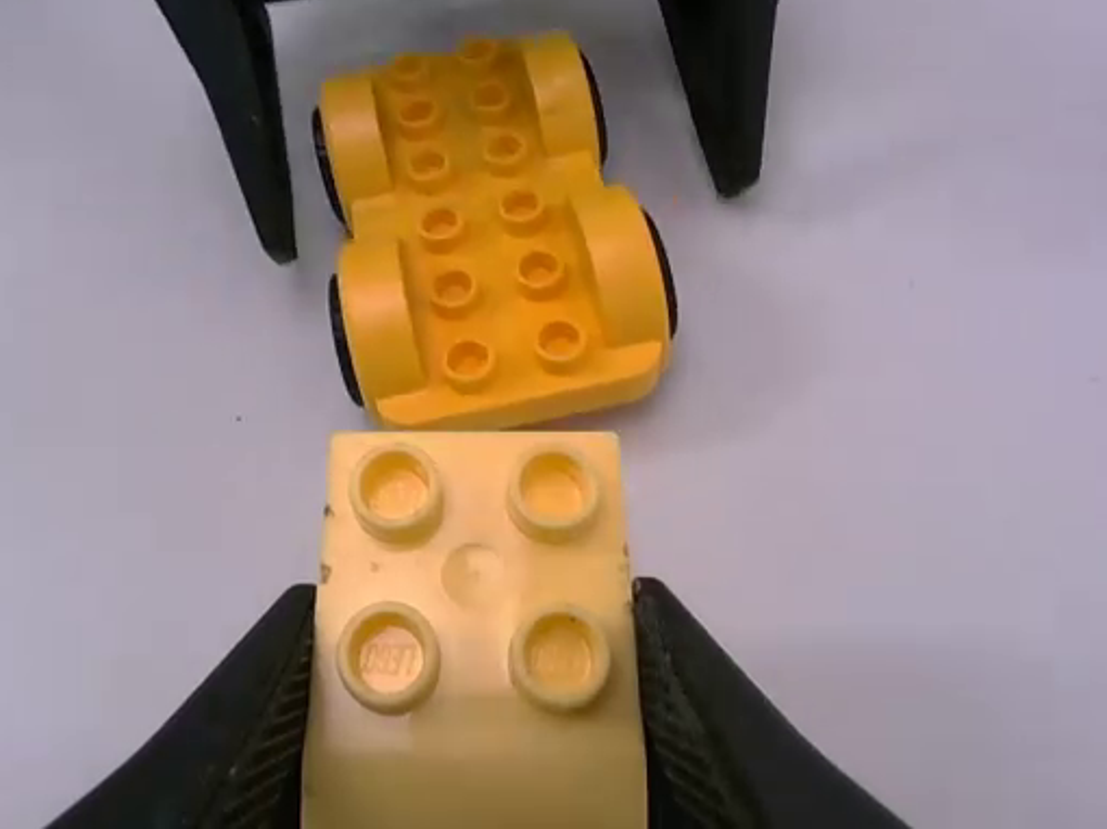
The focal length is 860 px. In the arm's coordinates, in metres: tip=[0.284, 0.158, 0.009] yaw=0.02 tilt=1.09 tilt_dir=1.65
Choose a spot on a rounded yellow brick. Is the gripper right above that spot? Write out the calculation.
Rounded yellow brick: at (389, 649)
Spot straight below the gripper: (473, 630)
Gap right in the image ≈ -0.007 m
Gap up in the image ≈ -0.005 m
Image right, in the arm's axes = (cos(yaw), sin(yaw)) = (cos(0.02), sin(0.02)) = (1.000, 0.020)
Image up, in the arm's axes = (-sin(yaw), cos(yaw)) = (-0.020, 1.000)
Move = gap right × image right + gap up × image up = -0.007 × (1.000, 0.020) + (-0.005) × (-0.020, 1.000) = (-0.007, -0.005) m
New position = tip + move = (0.284, 0.158) + (-0.007, -0.005) = (0.277, 0.153) m
Length of the move = √((-0.007)² + (-0.005)²) = 0.009 m
Lined up (within 0.02 m)? 0.009 < 0.02, so yes
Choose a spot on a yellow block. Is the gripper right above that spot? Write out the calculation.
Yellow block: at (476, 667)
Spot straight below the gripper: (473, 630)
Gap right in the image ≈ 0.001 m
Gap up in the image ≈ -0.006 m
Image right, in the arm's axes = (cos(yaw), sin(yaw)) = (cos(0.02), sin(0.02)) = (1.000, 0.020)
Image up, in the arm's axes = (-sin(yaw), cos(yaw)) = (-0.020, 1.000)
Move = gap right × image right + gap up × image up = 0.001 × (1.000, 0.020) + (-0.006) × (-0.020, 1.000) = (0.001, -0.006) m
New position = tip + move = (0.284, 0.158) + (0.001, -0.006) = (0.285, 0.152) m
Length of the move = √(0.001² + (-0.006)²) = 0.006 m
Lined up (within 0.02 m)? 0.006 < 0.02, so yes
